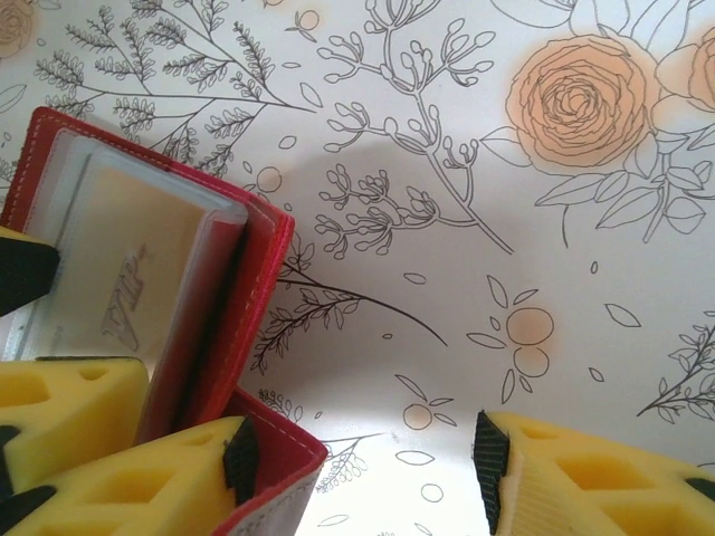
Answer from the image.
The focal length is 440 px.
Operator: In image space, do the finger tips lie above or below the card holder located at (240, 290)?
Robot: The finger tips appear below the card holder located at (240, 290) in the picture.
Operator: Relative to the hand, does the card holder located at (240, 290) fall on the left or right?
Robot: Left for the card holder located at (240, 290).
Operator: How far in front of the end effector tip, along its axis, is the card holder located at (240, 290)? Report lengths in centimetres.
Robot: I'd say 3.1 cm.
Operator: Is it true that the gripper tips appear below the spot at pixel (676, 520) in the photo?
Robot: No.
